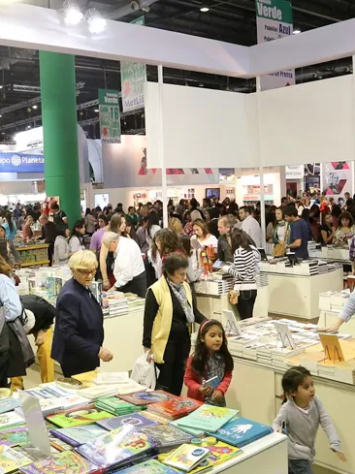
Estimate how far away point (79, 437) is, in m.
2.615
